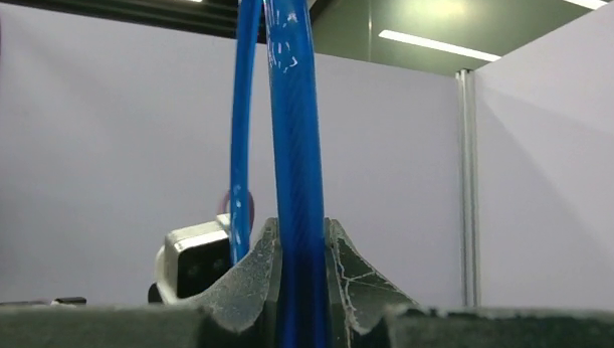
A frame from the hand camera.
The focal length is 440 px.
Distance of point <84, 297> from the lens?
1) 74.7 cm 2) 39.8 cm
1) 74.7 cm
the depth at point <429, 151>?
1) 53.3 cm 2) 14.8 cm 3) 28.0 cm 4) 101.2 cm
4) 101.2 cm
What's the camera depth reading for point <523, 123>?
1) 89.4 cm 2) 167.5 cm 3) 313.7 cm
1) 89.4 cm
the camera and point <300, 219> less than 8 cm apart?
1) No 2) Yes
1) No
